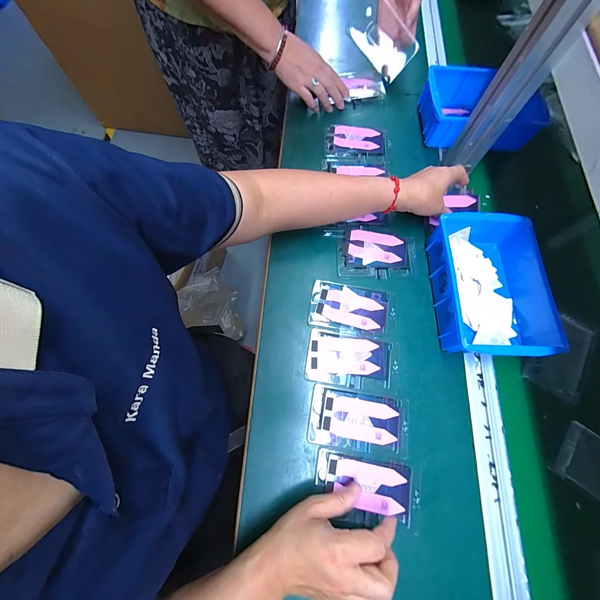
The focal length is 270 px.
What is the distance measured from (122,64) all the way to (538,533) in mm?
1931

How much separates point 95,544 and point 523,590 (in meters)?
0.45

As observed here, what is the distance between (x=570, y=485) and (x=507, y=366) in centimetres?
15.1

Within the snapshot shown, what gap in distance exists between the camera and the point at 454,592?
30.6 centimetres

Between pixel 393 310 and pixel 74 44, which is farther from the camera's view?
pixel 74 44

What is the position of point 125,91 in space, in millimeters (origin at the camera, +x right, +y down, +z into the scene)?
(-884, -1053, 1358)

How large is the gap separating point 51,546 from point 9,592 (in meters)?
0.02

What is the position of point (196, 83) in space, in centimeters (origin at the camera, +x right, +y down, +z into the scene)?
(-24.3, -50.8, 62.9)

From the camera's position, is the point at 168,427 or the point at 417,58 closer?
the point at 168,427

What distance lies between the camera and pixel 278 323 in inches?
15.79

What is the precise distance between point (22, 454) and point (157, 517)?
127mm

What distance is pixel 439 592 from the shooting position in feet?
1.00

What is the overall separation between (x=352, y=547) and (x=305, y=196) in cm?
39.0

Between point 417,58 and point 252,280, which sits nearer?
point 417,58

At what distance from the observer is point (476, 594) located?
306mm

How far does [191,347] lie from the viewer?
10.49 inches

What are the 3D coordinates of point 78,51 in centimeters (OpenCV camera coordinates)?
(-96.6, -108.3, 117.2)

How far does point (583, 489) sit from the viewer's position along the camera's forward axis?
0.34 m

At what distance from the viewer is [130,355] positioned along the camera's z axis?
19.9 cm

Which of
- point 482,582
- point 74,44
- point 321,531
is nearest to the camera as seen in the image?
point 321,531

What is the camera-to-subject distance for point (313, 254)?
1.435ft

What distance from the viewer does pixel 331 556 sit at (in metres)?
0.25

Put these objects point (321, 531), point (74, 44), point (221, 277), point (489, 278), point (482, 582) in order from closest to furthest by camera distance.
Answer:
point (321, 531) < point (482, 582) < point (489, 278) < point (221, 277) < point (74, 44)
